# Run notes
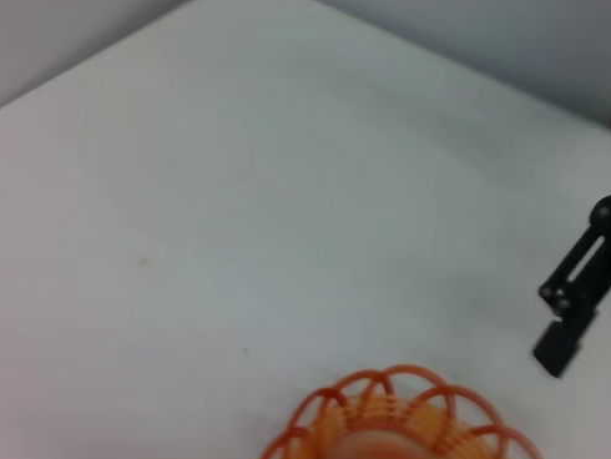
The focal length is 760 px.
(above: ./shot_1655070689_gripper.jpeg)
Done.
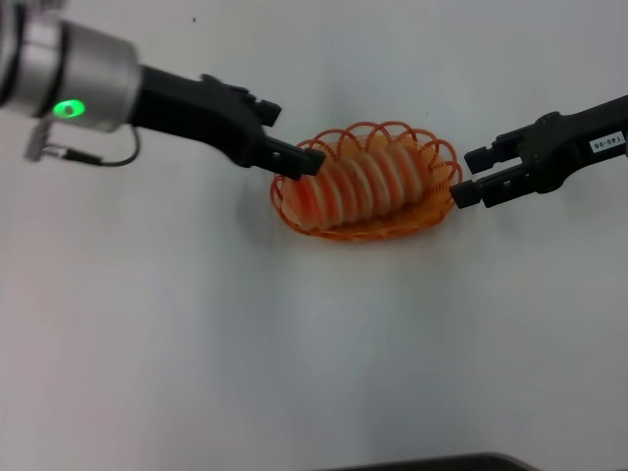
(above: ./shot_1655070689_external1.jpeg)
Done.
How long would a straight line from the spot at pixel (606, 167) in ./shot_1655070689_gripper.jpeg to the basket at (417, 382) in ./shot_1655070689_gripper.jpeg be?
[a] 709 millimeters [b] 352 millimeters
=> [b]
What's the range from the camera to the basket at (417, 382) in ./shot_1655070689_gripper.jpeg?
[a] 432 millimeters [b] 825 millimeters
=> [a]
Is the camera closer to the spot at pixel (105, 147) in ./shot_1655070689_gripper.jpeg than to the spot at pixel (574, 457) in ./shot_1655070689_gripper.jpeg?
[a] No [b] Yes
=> [a]
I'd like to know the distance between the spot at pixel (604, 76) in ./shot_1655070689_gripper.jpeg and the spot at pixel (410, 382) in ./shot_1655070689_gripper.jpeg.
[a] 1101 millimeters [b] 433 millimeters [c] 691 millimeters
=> [b]
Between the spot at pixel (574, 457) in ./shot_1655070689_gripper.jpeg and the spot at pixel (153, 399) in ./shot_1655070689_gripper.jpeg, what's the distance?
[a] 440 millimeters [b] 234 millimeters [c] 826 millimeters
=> [b]
